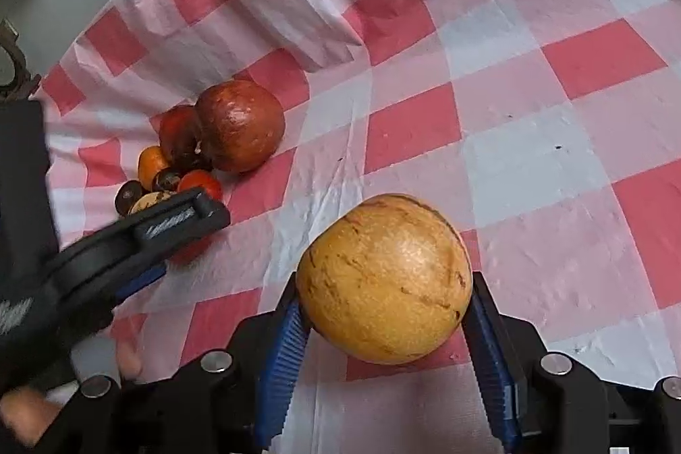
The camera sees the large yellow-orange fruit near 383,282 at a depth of 9.5 centimeters.
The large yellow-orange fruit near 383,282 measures 4.3 centimeters across.
